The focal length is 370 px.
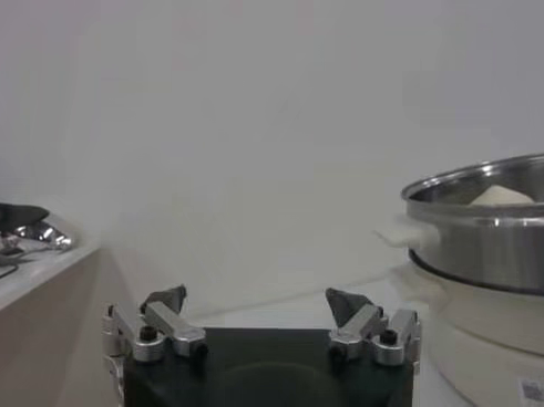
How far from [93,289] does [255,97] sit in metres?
0.511

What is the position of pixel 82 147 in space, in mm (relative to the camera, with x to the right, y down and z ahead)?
(-373, -110, 688)

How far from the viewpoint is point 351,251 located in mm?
738

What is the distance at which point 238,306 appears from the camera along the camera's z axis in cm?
74.5

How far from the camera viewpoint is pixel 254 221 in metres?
0.723

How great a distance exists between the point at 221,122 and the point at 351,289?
41.3 cm

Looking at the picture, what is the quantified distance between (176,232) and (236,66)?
34.1 cm

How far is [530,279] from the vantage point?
30.0 cm

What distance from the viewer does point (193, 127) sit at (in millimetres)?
692

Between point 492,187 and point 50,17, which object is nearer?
point 492,187

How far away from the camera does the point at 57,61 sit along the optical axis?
66.3 centimetres

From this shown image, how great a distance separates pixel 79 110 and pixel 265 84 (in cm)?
36.3

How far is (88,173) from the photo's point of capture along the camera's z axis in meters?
0.696

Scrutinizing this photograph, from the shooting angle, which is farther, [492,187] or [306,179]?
[306,179]

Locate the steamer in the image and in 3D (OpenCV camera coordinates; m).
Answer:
(509, 237), at (0.187, 0.027, 0.302)

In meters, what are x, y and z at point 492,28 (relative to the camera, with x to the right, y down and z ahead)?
(0.398, -0.318, 0.689)

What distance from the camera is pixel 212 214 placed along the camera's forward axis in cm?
71.8

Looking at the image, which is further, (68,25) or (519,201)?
(68,25)
